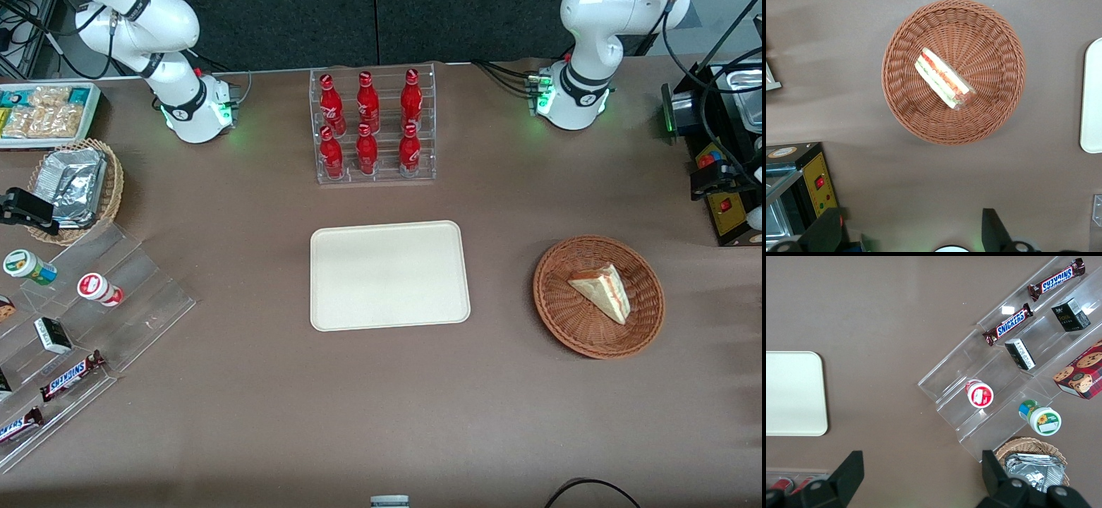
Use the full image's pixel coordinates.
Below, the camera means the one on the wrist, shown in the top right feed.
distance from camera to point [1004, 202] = 65.0 centimeters.
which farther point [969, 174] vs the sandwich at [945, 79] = Point [969, 174].
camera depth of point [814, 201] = 54.5 centimeters.
